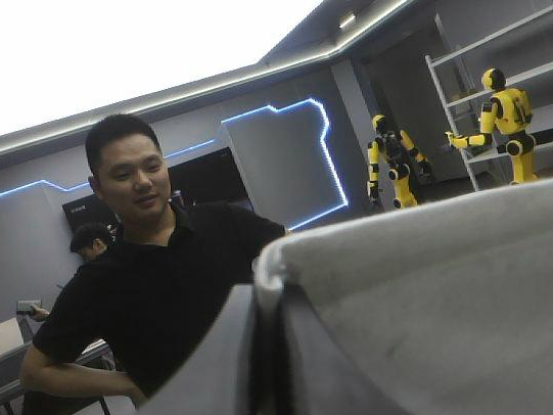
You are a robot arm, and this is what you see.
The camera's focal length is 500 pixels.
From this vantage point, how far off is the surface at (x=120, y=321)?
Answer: 1.14 m
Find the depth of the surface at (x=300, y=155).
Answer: 4.83 m
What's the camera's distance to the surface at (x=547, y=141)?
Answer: 3.98 m
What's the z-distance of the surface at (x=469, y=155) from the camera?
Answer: 4.41 m
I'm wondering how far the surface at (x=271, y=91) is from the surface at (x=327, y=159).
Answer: 0.86 m
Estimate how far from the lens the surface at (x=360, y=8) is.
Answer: 4.47 m
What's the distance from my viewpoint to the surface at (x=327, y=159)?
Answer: 4.90 m
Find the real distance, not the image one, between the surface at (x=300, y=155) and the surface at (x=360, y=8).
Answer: 1.42 m
